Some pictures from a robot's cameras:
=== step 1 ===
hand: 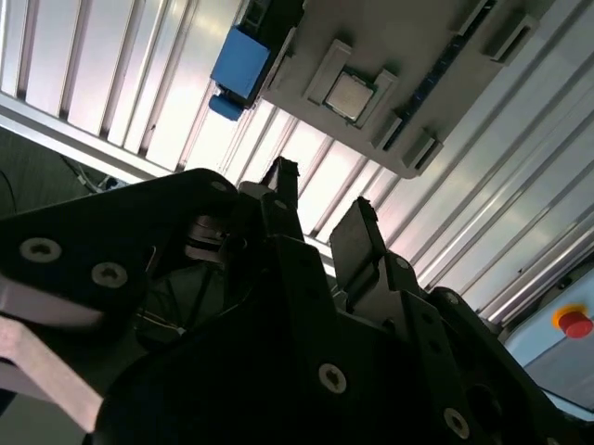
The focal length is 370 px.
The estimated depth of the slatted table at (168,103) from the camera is 13.7 in.
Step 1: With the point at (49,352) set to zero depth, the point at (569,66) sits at 10.1 in.
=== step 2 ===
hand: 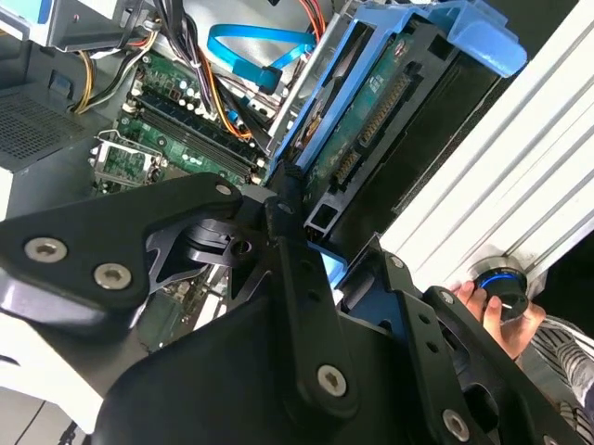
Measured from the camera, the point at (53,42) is 9.1 in away.
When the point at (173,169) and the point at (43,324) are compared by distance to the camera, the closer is the point at (43,324).
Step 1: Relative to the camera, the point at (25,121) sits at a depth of 14.2 in.
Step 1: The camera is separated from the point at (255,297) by 3.3 in.
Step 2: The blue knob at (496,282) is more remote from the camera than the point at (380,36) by 12.7 in.
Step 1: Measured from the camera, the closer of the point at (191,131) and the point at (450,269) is the point at (191,131).
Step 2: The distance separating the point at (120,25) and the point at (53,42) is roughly 3.2 in.
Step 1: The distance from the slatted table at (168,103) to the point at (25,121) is 5.9 in.
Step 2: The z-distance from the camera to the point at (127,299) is 2.5 in.
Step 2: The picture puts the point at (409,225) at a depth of 17.8 in.
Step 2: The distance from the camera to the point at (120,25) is 11.8 in.
